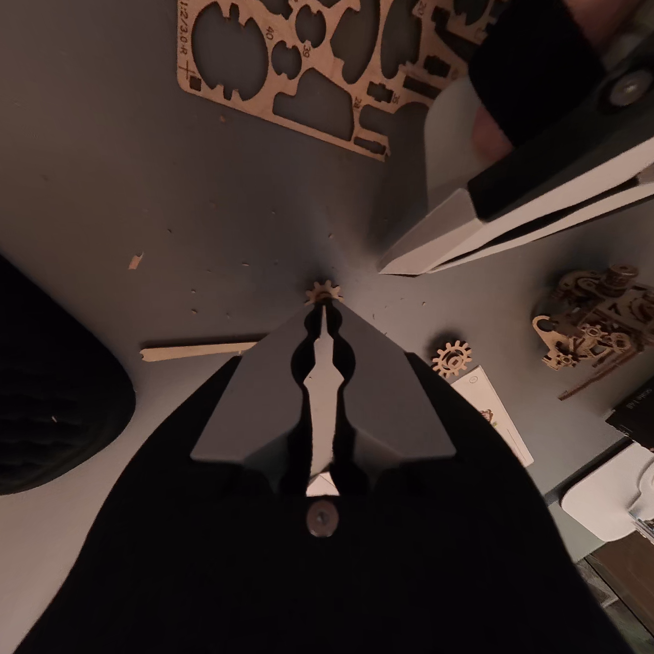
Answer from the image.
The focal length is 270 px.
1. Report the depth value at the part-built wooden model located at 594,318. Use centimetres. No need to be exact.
Approximately 16 cm.
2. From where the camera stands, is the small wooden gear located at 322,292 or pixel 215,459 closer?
Pixel 215,459 is nearer.
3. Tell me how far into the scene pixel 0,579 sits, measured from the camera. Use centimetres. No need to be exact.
The camera is 21 cm from pixel 0,579.
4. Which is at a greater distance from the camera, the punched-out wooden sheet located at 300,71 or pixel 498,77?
The punched-out wooden sheet located at 300,71, I'd say.
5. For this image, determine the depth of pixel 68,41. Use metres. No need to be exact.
Roughly 0.11 m from the viewpoint.
